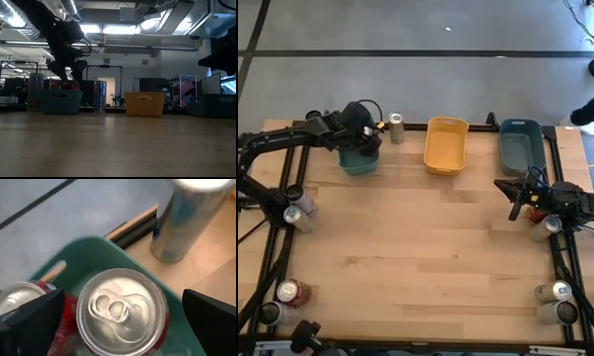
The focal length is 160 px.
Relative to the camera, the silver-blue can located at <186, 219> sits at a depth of 14.0 cm.
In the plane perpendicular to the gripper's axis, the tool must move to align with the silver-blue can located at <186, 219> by 6.3 cm right and 4.9 cm up.
